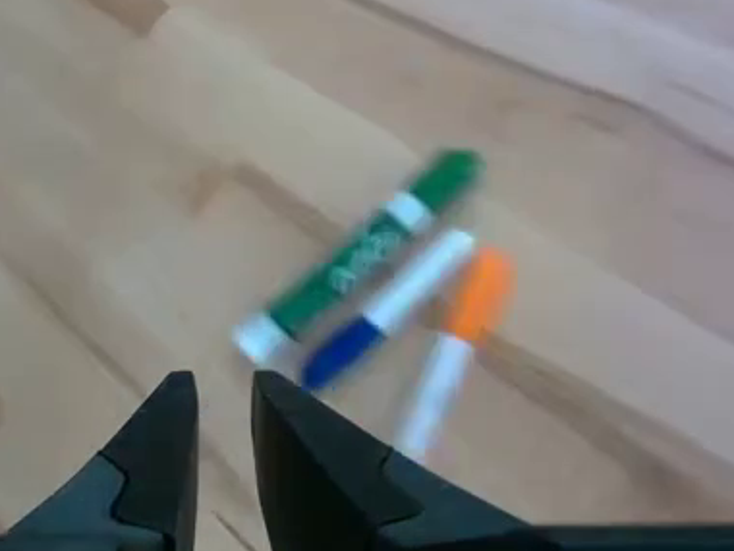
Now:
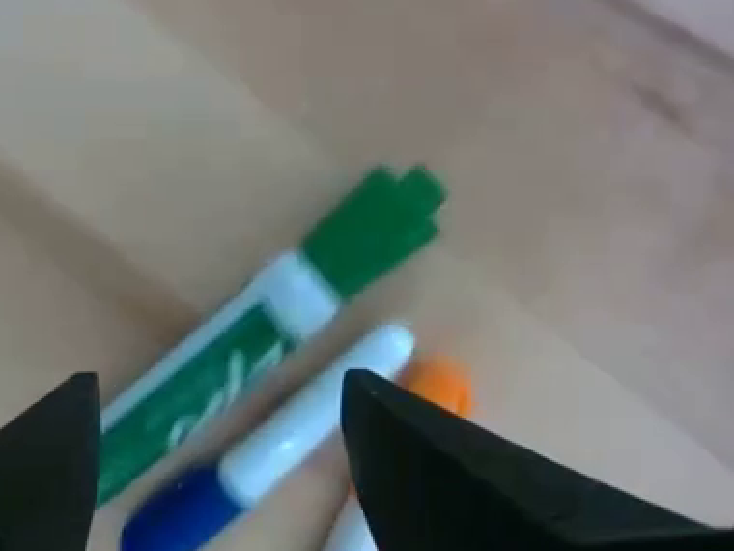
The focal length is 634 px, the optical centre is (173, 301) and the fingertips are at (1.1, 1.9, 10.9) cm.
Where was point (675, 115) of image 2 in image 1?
[611, 130]
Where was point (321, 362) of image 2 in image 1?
[425, 250]
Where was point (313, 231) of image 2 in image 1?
[415, 183]
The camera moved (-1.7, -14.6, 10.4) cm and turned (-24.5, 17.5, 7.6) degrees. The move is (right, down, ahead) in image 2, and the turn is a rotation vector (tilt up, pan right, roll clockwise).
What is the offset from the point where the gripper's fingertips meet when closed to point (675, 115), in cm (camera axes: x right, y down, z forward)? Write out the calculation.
Match in image 1: (611, 130)
Lens distortion: small
Without the rotation = (611, 130) rotated by (24.5, -17.5, -7.6) degrees = (390, -217)
Disparity in y = -217 − 115 = -332 px
Pixels from centre = -217 − 301 = -518 px
Depth = (focal length × move down − pixels from centre × move ahead) ÷ disparity = (634 × (-14.6) − (-518) × 10.4) ÷ (-332) = (-9256.4 − (-5387.2)) ÷ (-332) = -3869.2 ÷ (-332) = 11.7 cm
Right of the camera ≈ 9.4 cm
Down from the camera ≈ -3.5 cm
Offset = (right, down, depth) − fingertips = (9.4, -3.5, 11.7) − (1.1, 1.9, 10.9) = (8.3, -5.4, 0.8) cm
Between the fingers? no
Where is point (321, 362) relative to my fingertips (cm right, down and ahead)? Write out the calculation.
Match in image 1: (425, 250)
Lens distortion: small
Without the rotation = (425, 250) rotated by (24.5, -17.5, -7.6) degrees = (209, -62)
Disparity in y = -62 − 362 = -424 px
Pixels from centre = -62 − 301 = -363 px
Depth = (focal length × move down − pixels from centre × move ahead) ÷ disparity = (634 × (-14.6) − (-363) × 10.4) ÷ (-424) = (-9256.4 − (-3775.2)) ÷ (-424) = -5481.2 ÷ (-424) = 12.9 cm
Right of the camera = (x − centre x) × depth ÷ focal length = (321 − 173) × 12.9 ÷ 634 = 3.0 cm
Down from the camera = (y − centre y) × depth ÷ focal length = (362 − 301) × 12.9 ÷ 634 = 1.2 cm
Offset = (right, down, depth) − fingertips = (3.0, 1.2, 12.9) − (1.1, 1.9, 10.9) = (1.9, -0.7, 2.0) cm
Between the fingers? no
